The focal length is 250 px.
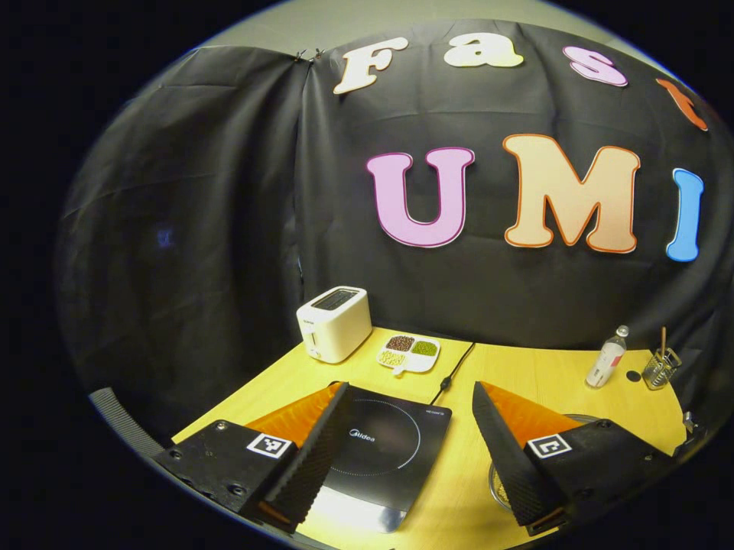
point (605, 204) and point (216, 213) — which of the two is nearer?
point (605, 204)

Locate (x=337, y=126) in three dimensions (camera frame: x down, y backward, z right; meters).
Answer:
(-0.514, -0.620, -0.116)

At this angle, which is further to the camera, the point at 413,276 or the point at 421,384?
the point at 413,276

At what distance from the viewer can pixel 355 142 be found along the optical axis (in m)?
0.605

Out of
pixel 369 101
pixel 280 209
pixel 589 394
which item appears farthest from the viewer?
pixel 280 209

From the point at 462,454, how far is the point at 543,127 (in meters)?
0.782

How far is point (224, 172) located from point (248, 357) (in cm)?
64.5

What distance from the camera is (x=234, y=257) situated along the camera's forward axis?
2.131 feet

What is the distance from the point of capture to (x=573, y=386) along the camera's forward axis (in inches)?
13.78

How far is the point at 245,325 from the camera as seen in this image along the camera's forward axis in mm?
694

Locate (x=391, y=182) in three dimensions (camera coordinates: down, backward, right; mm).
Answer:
(-270, -583, 53)

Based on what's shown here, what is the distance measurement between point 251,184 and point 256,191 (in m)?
0.033

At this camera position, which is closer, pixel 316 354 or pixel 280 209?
pixel 316 354

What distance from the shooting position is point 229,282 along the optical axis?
0.644 metres

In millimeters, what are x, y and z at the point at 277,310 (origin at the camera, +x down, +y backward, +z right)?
(135, -802, -316)

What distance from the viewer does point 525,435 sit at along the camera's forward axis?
0.065 m

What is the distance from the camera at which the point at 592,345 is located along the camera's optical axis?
0.417 m

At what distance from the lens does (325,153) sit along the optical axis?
26.20 inches

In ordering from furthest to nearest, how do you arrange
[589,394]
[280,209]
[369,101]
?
[280,209] → [369,101] → [589,394]

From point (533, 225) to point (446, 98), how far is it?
430 millimetres

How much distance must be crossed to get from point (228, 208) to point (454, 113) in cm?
66.5

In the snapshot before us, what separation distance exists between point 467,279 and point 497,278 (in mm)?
74

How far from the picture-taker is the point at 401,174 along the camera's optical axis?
1.850 feet
